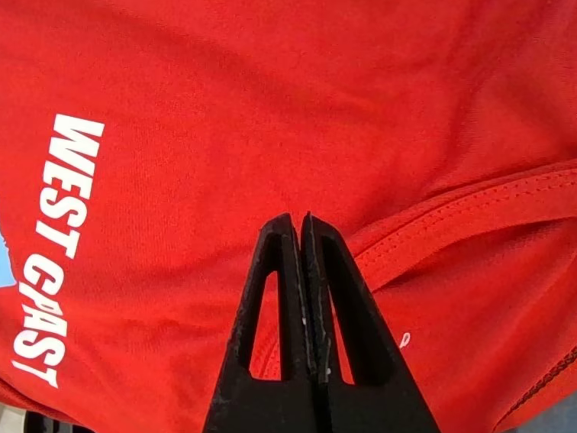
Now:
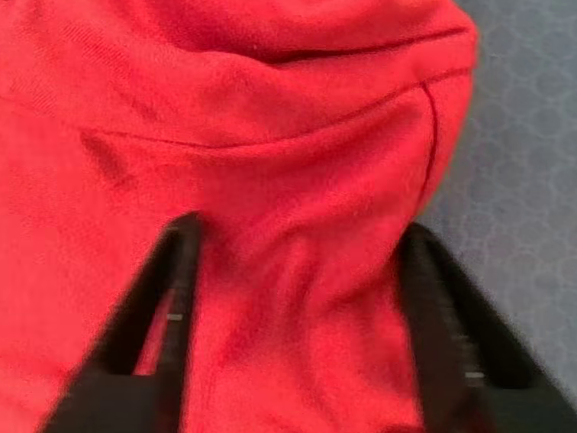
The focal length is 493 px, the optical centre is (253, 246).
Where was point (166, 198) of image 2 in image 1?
out of view
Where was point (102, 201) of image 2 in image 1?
out of view
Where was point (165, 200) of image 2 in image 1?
out of view
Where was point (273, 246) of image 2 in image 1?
out of view
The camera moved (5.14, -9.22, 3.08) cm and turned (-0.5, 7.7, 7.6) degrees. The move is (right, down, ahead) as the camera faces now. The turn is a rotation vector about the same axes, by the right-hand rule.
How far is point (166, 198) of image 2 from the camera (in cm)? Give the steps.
In image 1: out of view, so can't triangulate
Estimated depth ≈ 11.2 cm
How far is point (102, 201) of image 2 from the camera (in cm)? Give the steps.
In image 1: out of view, so can't triangulate
Estimated depth ≈ 11.7 cm
